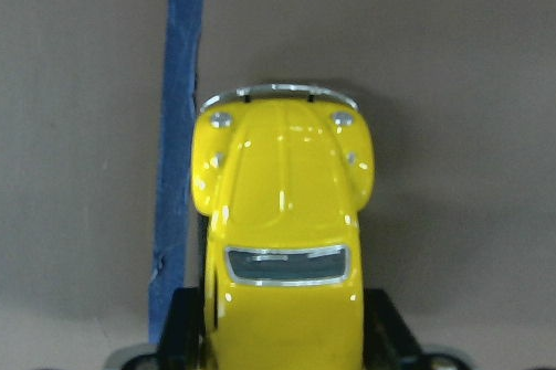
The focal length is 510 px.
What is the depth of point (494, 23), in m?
0.15
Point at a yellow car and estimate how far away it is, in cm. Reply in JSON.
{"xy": [284, 159], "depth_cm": 13.1}
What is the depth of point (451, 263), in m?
0.16
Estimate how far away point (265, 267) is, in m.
0.12
